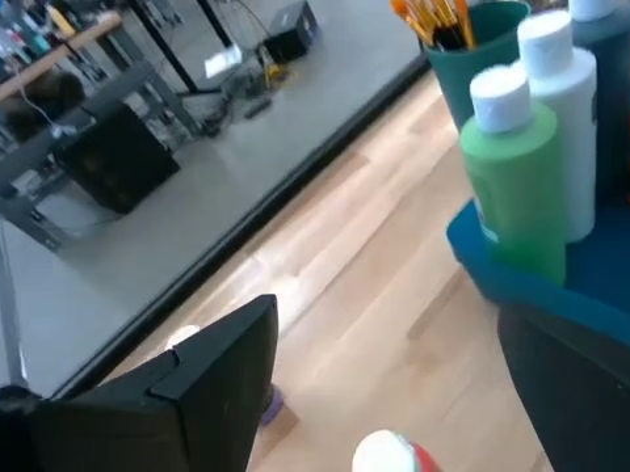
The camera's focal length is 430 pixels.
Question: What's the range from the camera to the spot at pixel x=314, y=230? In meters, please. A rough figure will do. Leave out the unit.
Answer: 0.4

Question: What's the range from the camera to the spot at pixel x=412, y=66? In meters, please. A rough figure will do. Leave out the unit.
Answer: 0.6

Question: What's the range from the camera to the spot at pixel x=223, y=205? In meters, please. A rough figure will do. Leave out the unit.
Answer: 2.3

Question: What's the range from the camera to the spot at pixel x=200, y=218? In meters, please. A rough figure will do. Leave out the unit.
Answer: 2.3

